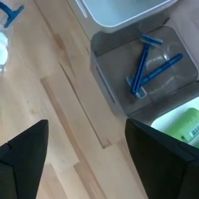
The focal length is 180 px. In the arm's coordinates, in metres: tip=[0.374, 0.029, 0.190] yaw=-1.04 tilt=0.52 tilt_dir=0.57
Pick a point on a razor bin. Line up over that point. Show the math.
Razor bin: pixel (147, 61)
Where the gripper would land: (82, 128)
Offset right in the picture ≈ 0.117 m
Offset up in the picture ≈ 0.119 m
Picture right, in the arm's axes = (cos(yaw), sin(yaw)) = (cos(-1.04), sin(-1.04)) = (0.506, -0.862)
Picture up, in the arm's axes = (-sin(yaw), cos(yaw)) = (0.862, 0.506)
Move = offset right · picture right + offset up · picture up = 0.117 · (0.506, -0.862) + 0.119 · (0.862, 0.506) = (0.162, -0.041) m
Target = tip + move = (0.374, 0.029) + (0.162, -0.041) = (0.536, -0.012) m
Distance to move = √(0.162² + (-0.041)²) = 0.167 m
Lined up before moving (within 0.02 m)? 0.167 ≥ 0.02, so no
